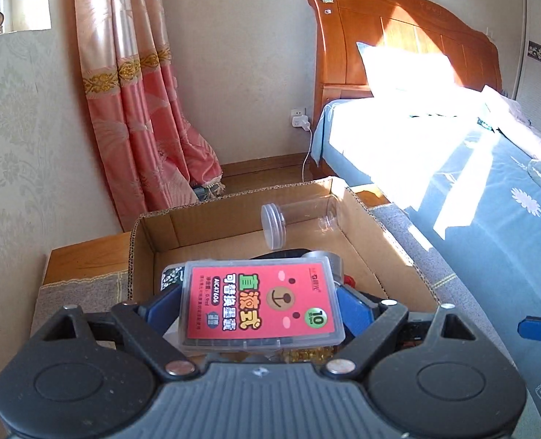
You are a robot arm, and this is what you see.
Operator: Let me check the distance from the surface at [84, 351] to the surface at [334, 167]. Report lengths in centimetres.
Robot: 122.9 centimetres
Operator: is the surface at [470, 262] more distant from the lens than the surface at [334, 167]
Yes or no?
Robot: no
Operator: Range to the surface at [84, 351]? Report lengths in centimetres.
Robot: 5.5 centimetres
